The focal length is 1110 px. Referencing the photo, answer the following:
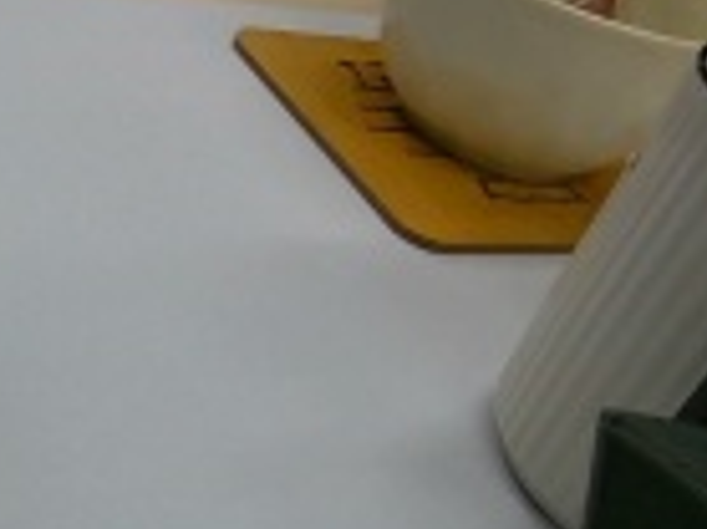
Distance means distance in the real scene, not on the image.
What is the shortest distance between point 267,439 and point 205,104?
0.539 feet

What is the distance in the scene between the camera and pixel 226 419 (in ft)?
0.82

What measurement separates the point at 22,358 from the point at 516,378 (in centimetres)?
11.8

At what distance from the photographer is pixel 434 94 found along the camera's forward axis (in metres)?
0.39

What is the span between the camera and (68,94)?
0.35 metres

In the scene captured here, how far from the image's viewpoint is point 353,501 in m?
0.24

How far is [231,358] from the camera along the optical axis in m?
0.27

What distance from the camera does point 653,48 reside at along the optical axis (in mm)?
360

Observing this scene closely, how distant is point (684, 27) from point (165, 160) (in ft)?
0.66

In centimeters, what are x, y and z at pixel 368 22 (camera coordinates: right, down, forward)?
(0.4, -10.6, 52.0)

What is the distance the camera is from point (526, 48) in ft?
1.20

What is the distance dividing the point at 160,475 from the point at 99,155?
13.2cm

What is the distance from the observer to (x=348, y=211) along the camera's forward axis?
0.36m

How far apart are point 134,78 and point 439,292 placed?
5.09 inches

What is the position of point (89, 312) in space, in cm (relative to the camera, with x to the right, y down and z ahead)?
(-6.4, 1.1, 26.2)

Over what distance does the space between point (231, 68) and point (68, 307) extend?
176 millimetres

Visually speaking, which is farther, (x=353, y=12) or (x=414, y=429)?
(x=353, y=12)

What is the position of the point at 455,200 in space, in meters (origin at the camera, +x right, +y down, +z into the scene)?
(0.031, -0.020, 0.380)

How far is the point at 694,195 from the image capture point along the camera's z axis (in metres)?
0.23
